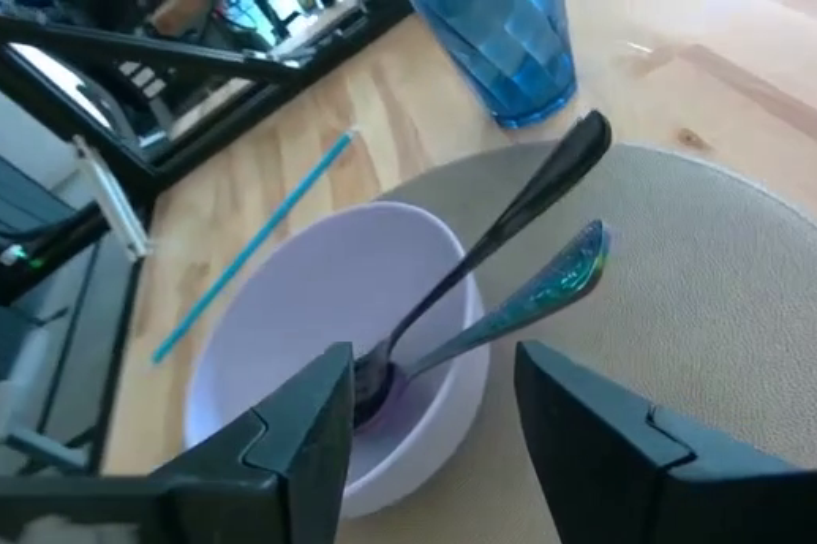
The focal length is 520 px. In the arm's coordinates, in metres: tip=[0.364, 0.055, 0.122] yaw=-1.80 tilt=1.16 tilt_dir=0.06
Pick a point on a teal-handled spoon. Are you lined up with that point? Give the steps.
Teal-handled spoon: at (536, 301)
Spot straight below the gripper: (620, 528)
Gap right in the picture ≈ 0.016 m, ignoring height (the point only appears left of the landing spot because of the viewpoint)
Gap up in the picture ≈ 0.027 m
Picture right, in the arm's axes = (cos(yaw), sin(yaw)) = (cos(-1.80), sin(-1.80)) = (-0.227, -0.974)
Picture up, in the arm's axes = (-sin(yaw), cos(yaw)) = (0.974, -0.227)
Move = gap right * picture right + gap up * picture up = 0.016 * (-0.227, -0.974) + 0.027 * (0.974, -0.227) = (0.023, -0.022) m
New position = tip + move = (0.364, 0.055) + (0.023, -0.022) = (0.387, 0.033) m
Distance to move = sqrt(0.023^2 + (-0.022)^2) = 0.032 m
Lined up (within 0.02 m)? 0.032 >= 0.02, so no
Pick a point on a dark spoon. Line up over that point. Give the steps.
Dark spoon: at (549, 179)
Spot straight below the gripper: (620, 528)
Gap right in the picture ≈ 0.027 m, ignoring height (the point only appears left of the landing spot because of the viewpoint)
Gap up in the picture ≈ 0.077 m
Picture right, in the arm's axes = (cos(yaw), sin(yaw)) = (cos(-1.80), sin(-1.80)) = (-0.227, -0.974)
Picture up, in the arm's axes = (-sin(yaw), cos(yaw)) = (0.974, -0.227)
Move = gap right * picture right + gap up * picture up = 0.027 * (-0.227, -0.974) + 0.077 * (0.974, -0.227) = (0.069, -0.044) m
New position = tip + move = (0.364, 0.055) + (0.069, -0.044) = (0.433, 0.011) m
Distance to move = sqrt(0.069^2 + (-0.044)^2) = 0.082 m
Lined up already (within 0.02 m)? 0.082 >= 0.02, so no
